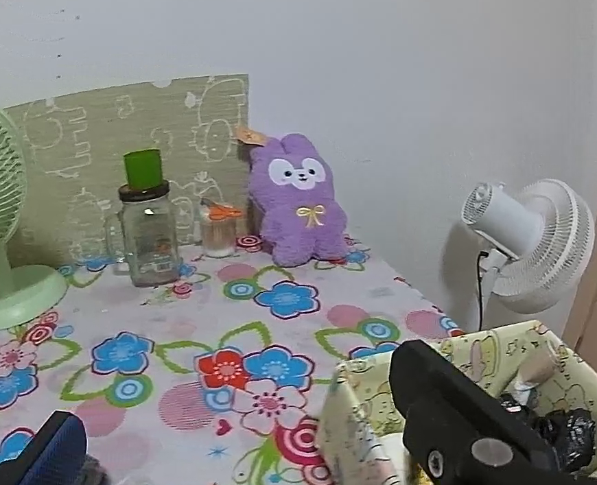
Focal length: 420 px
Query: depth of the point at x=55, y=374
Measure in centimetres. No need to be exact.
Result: 39 centimetres.
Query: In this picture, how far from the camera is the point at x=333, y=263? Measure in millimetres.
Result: 655 millimetres.
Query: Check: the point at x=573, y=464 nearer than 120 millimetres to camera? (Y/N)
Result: N
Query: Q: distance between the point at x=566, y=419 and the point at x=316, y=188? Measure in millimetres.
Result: Estimated: 491 millimetres.
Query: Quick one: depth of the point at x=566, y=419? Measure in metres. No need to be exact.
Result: I'd estimate 0.24 metres.
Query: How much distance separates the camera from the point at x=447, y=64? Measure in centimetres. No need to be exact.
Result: Somewhere near 78 centimetres.
